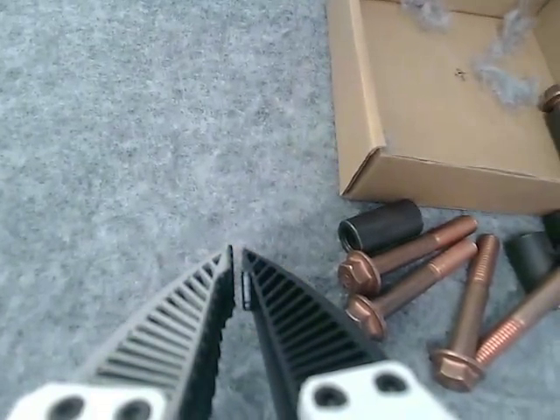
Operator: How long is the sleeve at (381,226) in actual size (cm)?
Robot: 3.9
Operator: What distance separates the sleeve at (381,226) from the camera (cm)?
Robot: 17.1
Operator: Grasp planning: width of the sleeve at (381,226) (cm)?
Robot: 1.9
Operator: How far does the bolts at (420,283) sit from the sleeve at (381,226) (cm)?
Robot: 2.9
